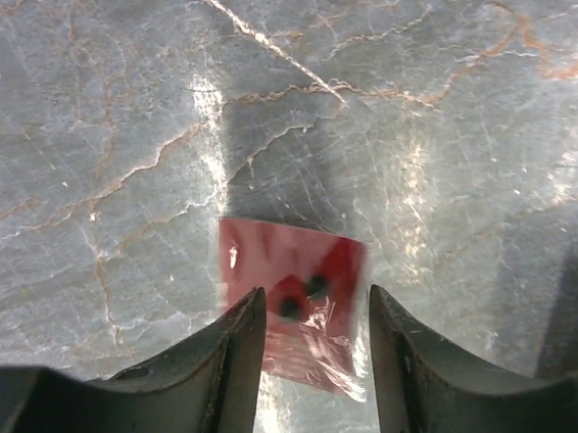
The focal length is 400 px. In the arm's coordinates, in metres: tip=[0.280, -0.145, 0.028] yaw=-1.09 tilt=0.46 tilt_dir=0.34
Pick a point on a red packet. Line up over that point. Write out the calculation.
Red packet: pixel (307, 270)
Spot straight below the gripper: (313, 282)
Offset right in the image ~ -0.003 m
Offset up in the image ~ 0.006 m
Image right, in the arm's axes = (cos(yaw), sin(yaw)) = (cos(-1.09), sin(-1.09)) = (0.462, -0.887)
Image up, in the arm's axes = (-sin(yaw), cos(yaw)) = (0.887, 0.462)
Move = offset right * image right + offset up * image up = -0.003 * (0.462, -0.887) + 0.006 * (0.887, 0.462) = (0.004, 0.005) m
New position = tip + move = (0.280, -0.145) + (0.004, 0.005) = (0.284, -0.140) m
Length of the move = sqrt(0.004**2 + 0.005**2) = 0.006 m
Lined up before the move (within 0.02 m)? 0.006 < 0.02, so yes
